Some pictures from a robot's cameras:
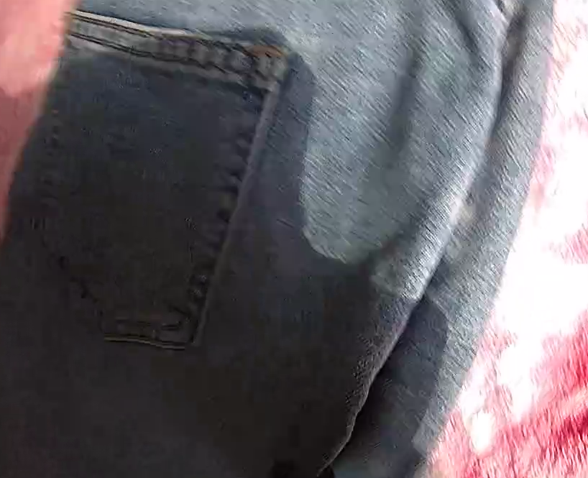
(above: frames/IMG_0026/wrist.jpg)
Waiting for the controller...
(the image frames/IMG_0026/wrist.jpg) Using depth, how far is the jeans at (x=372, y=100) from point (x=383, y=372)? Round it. 3 in
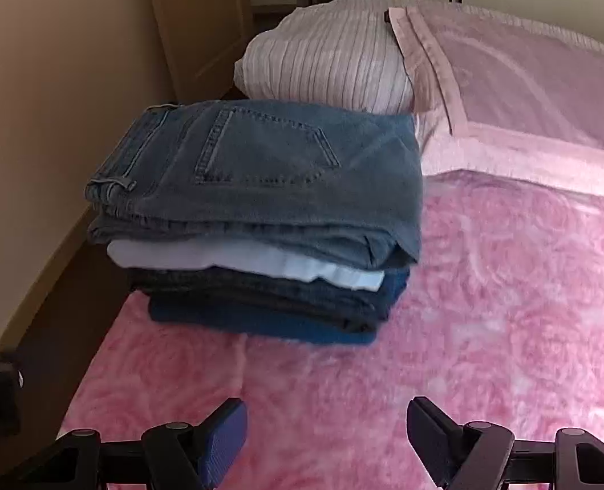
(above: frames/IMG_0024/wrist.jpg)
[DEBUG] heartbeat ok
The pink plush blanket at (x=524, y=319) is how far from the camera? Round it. 19 in
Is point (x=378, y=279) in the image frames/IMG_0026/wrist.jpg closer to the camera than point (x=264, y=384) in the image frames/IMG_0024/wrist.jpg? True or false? true
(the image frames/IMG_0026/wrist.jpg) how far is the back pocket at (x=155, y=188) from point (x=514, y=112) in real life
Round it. 4 in
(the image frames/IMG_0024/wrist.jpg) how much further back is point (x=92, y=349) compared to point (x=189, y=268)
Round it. 27 in
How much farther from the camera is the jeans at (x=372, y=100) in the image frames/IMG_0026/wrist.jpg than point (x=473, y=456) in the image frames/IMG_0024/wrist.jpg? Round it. 3 in
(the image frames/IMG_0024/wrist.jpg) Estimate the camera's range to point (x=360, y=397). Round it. 17 in
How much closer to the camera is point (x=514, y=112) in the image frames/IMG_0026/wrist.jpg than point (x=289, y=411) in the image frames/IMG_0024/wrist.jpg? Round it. 11 in
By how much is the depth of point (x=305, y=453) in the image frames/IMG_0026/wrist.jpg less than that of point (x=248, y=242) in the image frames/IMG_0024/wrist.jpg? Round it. 9 in
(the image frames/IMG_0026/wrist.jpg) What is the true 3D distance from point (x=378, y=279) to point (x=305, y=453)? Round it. 2 in
